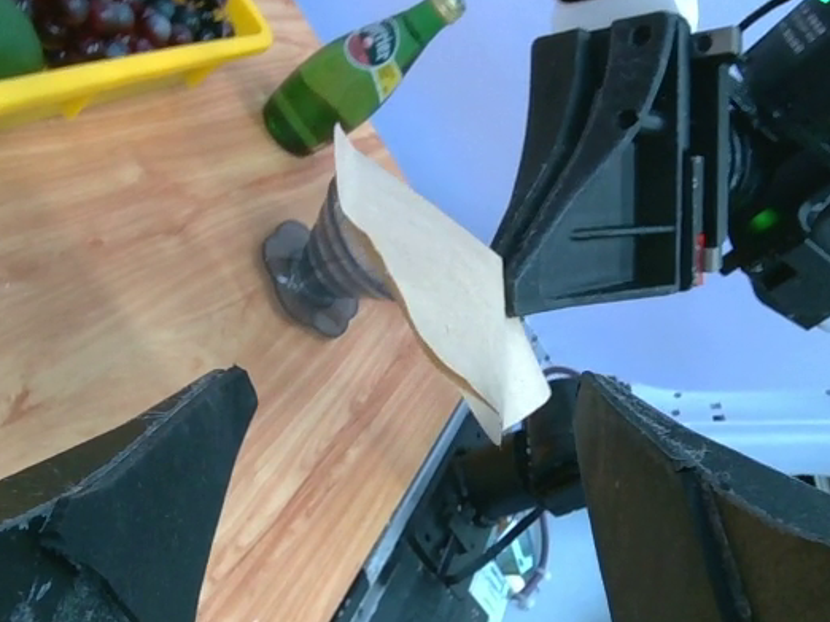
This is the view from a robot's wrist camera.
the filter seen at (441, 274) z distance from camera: 18.7 centimeters
